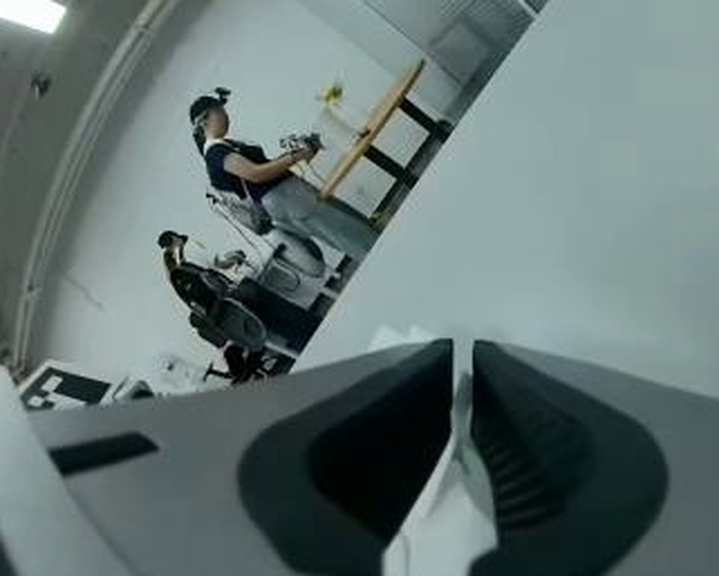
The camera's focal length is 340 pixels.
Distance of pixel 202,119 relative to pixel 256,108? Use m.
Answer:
1.5 metres
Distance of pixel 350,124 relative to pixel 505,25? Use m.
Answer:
1.1 metres
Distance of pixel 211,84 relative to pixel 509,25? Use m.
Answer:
3.1 metres
